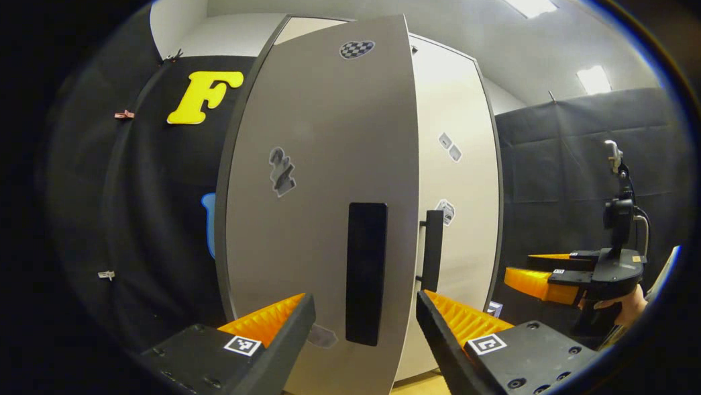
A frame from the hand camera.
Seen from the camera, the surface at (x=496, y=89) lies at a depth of 71 inches.
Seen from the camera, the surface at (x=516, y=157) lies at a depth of 37 inches.
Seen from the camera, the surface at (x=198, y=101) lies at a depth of 25 inches.
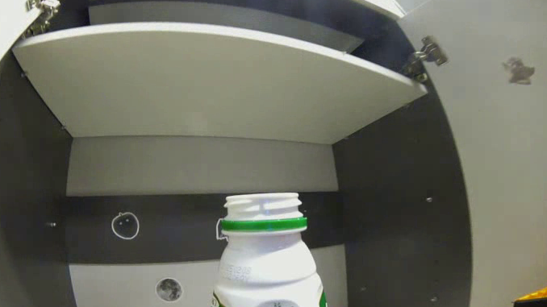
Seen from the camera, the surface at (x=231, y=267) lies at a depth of 4 inches.
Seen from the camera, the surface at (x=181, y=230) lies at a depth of 14 inches.
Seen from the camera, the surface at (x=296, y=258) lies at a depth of 4 inches.
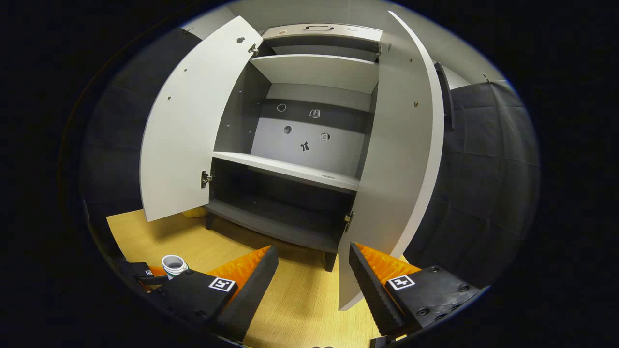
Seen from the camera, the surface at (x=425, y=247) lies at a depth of 26 inches.
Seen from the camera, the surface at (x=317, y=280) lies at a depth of 16 inches.
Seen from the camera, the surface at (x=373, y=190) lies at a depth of 10 inches.
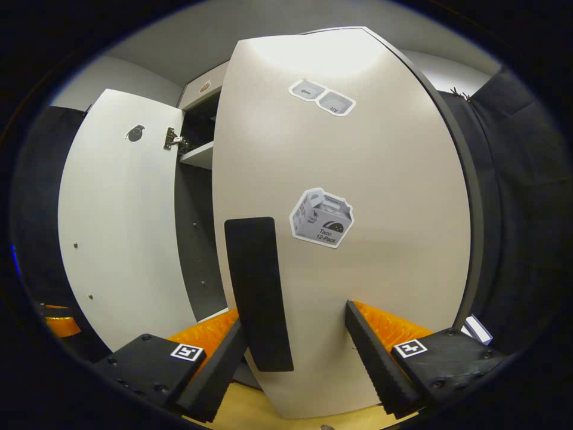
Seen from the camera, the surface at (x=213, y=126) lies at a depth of 19 inches.
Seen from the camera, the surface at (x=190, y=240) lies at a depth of 15 inches.
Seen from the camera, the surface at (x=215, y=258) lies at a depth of 18 inches.
